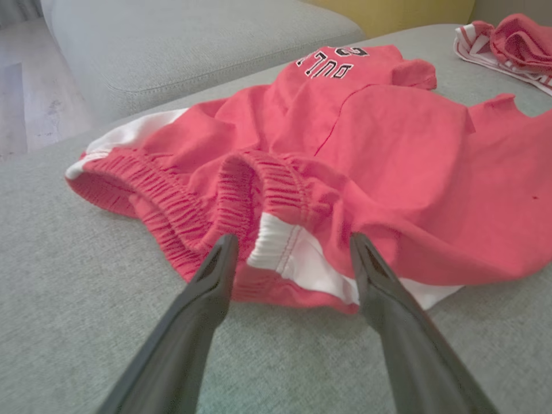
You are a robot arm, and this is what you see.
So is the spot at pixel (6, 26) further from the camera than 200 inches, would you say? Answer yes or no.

no

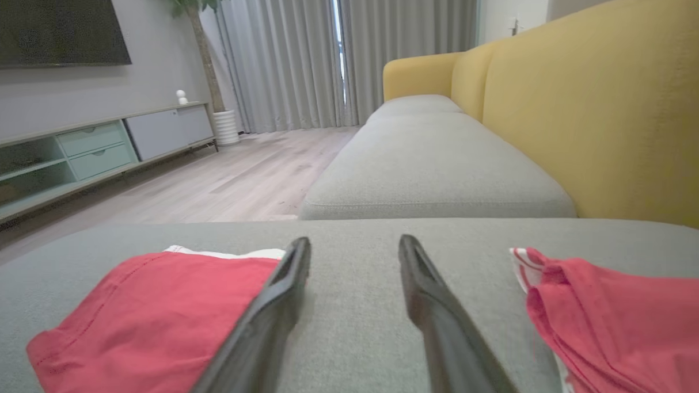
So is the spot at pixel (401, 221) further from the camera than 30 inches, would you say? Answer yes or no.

no

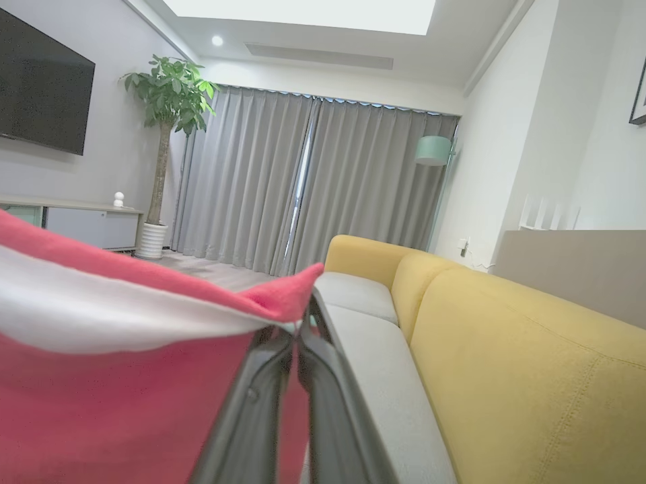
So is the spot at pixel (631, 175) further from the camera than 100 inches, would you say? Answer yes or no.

no

